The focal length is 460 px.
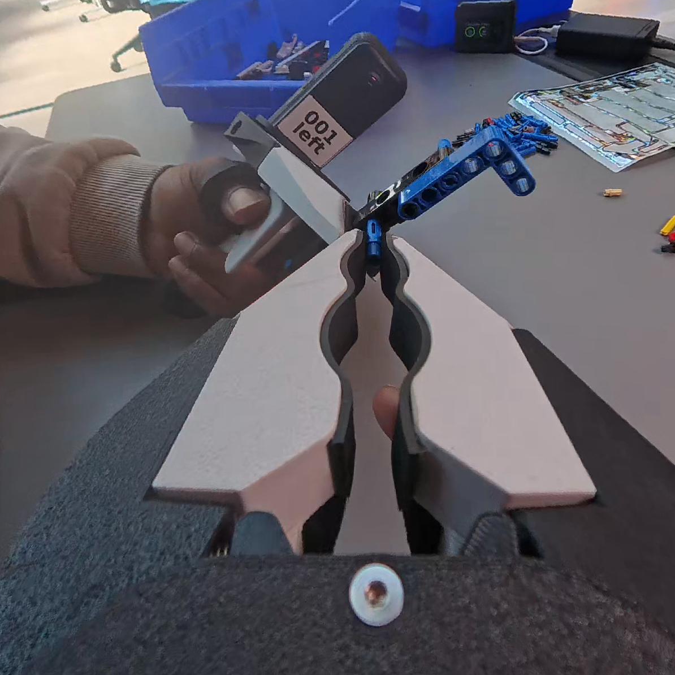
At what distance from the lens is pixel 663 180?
1.058 ft

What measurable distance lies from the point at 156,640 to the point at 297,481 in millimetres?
24

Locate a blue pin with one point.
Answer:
(373, 237)

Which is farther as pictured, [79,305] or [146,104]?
[146,104]

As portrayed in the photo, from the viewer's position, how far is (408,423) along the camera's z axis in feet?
0.249

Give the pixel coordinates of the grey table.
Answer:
(652,368)

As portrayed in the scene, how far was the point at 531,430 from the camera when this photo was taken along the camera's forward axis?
0.073 m

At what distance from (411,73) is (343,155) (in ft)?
0.693

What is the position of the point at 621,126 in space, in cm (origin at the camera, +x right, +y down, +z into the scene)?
(26.1, -19.4, 37.2)

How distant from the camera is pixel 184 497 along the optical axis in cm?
6.9

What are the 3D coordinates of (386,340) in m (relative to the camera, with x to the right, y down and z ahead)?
(0.031, -0.001, 0.271)

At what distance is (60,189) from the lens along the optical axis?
0.295 metres

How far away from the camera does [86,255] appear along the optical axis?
31.0 centimetres

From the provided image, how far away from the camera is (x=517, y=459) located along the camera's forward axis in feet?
0.227

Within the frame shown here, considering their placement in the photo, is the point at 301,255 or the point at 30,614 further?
the point at 301,255

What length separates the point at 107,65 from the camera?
295.9cm

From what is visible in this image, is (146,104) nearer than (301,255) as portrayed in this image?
No

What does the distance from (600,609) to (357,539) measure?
0.546 feet

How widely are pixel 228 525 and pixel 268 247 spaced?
18.8cm
